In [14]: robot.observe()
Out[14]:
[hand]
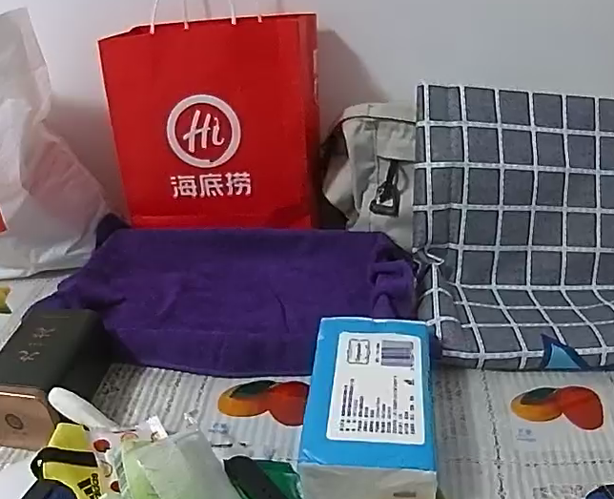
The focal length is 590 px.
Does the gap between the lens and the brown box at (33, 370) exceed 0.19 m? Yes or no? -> yes
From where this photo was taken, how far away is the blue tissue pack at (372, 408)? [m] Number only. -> 0.389
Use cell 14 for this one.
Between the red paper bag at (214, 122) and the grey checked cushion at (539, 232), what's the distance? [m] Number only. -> 0.371
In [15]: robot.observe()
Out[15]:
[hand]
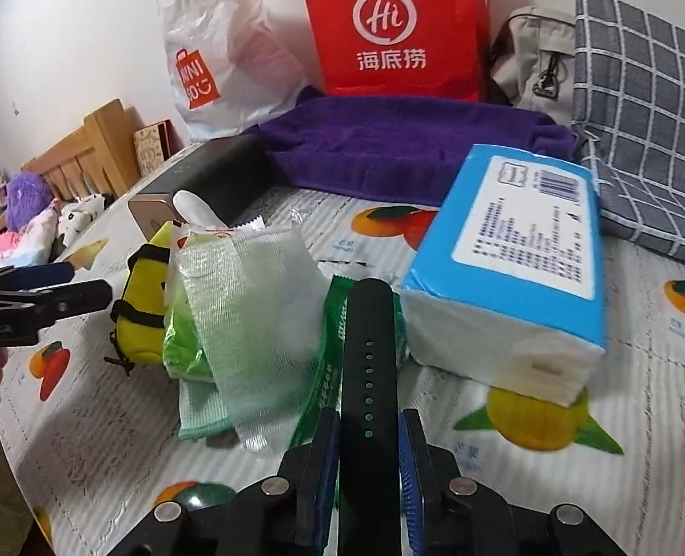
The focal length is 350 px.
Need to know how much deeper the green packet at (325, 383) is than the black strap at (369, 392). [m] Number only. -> 0.036
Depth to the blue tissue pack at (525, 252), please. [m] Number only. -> 0.142
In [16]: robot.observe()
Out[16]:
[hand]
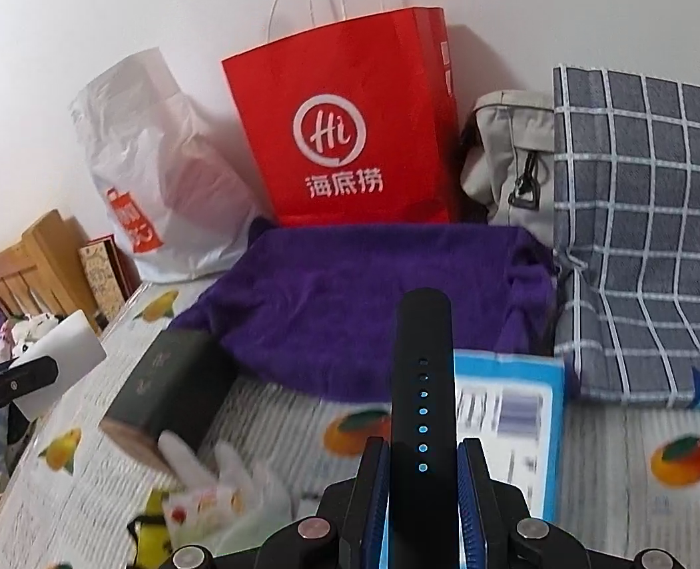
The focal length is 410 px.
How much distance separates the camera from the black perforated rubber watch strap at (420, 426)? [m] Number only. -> 0.120
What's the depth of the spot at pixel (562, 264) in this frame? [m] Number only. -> 0.331
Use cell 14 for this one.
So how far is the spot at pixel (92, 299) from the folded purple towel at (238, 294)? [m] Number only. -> 0.159
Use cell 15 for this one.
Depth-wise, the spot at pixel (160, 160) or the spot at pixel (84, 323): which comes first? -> spot at pixel (84, 323)
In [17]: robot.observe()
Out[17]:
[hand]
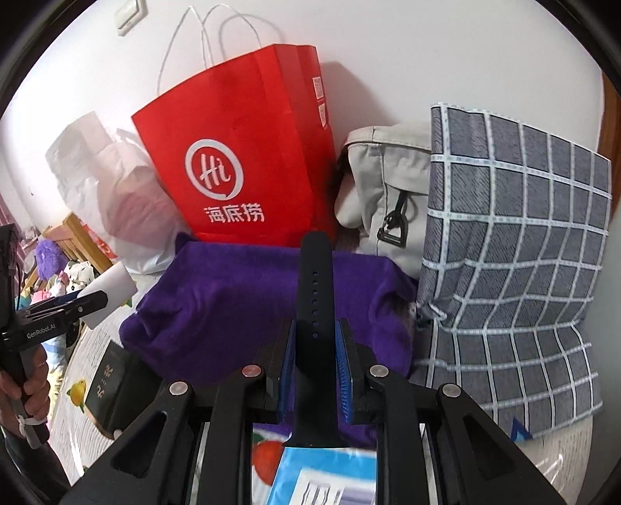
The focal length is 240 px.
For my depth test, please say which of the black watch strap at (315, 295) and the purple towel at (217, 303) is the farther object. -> purple towel
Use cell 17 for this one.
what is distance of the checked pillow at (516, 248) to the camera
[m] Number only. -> 0.154
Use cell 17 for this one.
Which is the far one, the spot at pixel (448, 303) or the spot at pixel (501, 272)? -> spot at pixel (448, 303)
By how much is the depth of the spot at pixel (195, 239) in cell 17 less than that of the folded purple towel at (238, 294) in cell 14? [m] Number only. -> 0.255
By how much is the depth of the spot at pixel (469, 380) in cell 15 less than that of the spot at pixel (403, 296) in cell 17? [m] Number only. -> 0.080
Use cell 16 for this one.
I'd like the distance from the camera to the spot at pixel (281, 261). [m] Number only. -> 0.516
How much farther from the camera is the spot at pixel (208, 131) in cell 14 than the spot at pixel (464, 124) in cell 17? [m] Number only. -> 0.517
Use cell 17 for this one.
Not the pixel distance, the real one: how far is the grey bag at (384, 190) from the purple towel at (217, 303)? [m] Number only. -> 0.257
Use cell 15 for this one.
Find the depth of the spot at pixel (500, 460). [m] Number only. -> 0.129
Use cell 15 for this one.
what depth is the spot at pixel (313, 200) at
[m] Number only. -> 0.320
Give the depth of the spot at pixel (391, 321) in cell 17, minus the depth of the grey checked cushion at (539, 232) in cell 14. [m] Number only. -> -0.387
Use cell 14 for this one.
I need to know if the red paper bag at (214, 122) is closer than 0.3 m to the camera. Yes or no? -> no
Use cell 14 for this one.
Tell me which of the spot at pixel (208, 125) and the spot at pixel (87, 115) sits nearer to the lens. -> spot at pixel (208, 125)
